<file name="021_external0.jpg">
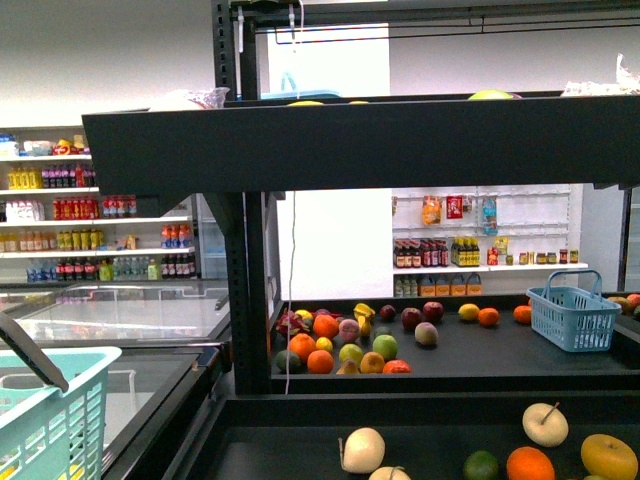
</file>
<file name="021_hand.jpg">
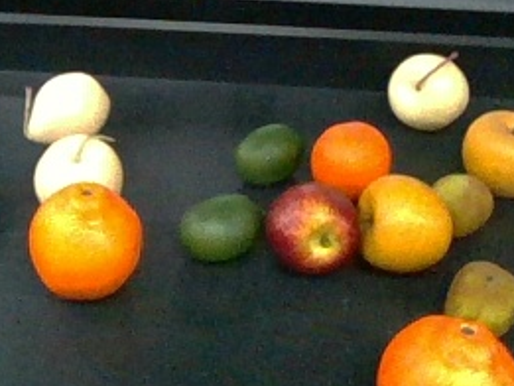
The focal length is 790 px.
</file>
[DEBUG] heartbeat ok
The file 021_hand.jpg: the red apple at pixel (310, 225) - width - 7.6 cm
